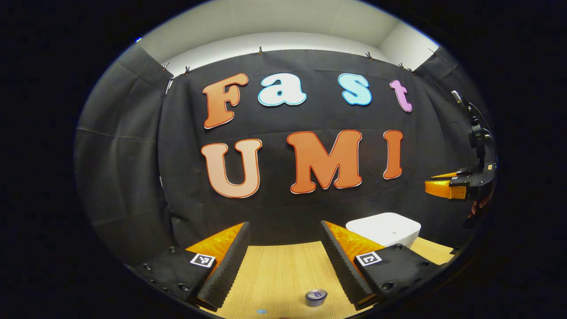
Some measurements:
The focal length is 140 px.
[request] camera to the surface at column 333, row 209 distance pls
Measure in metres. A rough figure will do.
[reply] 0.57 m.
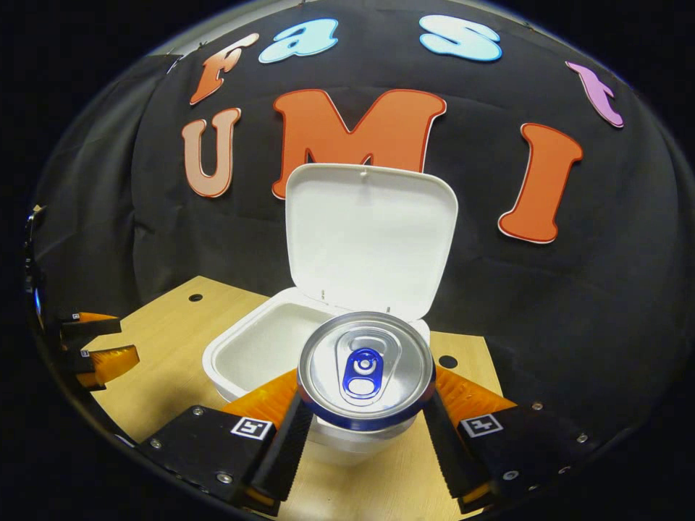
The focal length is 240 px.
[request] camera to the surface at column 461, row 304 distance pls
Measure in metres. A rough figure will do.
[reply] 0.49 m.
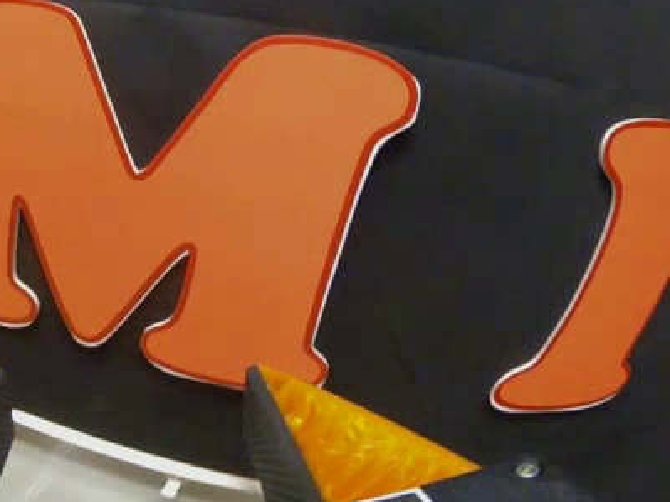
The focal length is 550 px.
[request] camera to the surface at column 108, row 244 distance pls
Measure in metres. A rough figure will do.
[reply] 0.33 m.
